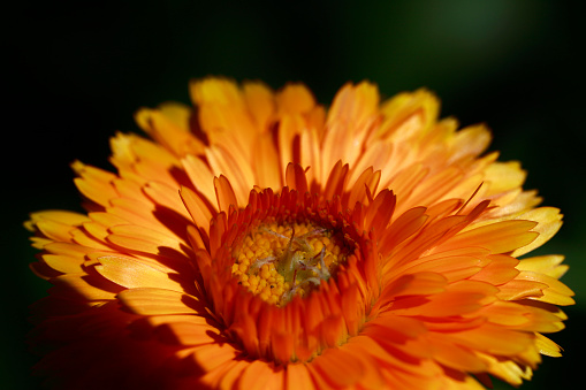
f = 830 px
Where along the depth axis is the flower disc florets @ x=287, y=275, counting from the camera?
Approx. 95 mm

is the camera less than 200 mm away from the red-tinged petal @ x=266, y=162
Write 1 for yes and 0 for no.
1

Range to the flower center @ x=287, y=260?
Approx. 95 mm

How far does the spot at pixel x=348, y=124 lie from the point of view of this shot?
Approx. 106 mm

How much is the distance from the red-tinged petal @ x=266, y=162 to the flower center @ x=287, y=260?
Approx. 15 mm

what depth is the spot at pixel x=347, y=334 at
Approx. 87 mm

